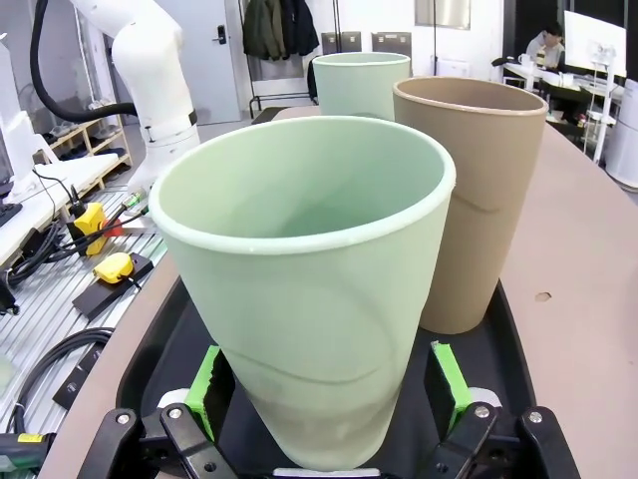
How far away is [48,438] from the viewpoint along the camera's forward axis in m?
0.271

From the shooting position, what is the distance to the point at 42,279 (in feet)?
1.853

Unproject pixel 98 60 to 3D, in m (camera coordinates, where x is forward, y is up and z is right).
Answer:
(3.553, 2.481, -2.863)

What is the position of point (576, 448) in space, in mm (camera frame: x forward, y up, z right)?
(155, -118, 155)

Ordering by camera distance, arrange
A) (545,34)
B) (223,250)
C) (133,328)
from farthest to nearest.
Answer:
(545,34) → (133,328) → (223,250)

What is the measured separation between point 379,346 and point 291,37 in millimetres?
3820

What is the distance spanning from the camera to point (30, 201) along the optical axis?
0.733 metres

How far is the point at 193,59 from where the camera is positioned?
3.360 meters

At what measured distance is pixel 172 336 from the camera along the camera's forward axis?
0.846 feet

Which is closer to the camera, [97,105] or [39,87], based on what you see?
[39,87]

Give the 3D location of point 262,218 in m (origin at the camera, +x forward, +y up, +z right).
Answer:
(0.122, 0.012, -0.020)

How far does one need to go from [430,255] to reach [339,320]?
0.092 feet

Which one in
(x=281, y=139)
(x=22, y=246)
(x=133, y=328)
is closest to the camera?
(x=281, y=139)

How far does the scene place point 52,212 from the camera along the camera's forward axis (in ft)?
2.209

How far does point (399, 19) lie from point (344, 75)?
3794 mm

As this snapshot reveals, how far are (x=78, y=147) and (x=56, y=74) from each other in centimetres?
73.3

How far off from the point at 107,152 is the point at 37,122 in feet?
2.542

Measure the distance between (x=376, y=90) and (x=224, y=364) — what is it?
0.235m

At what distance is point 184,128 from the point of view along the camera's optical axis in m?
0.613

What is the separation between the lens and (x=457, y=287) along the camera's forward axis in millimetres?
207

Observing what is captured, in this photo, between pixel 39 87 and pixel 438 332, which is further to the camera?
pixel 39 87

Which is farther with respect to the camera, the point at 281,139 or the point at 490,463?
the point at 281,139

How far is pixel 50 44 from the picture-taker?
207.4 cm
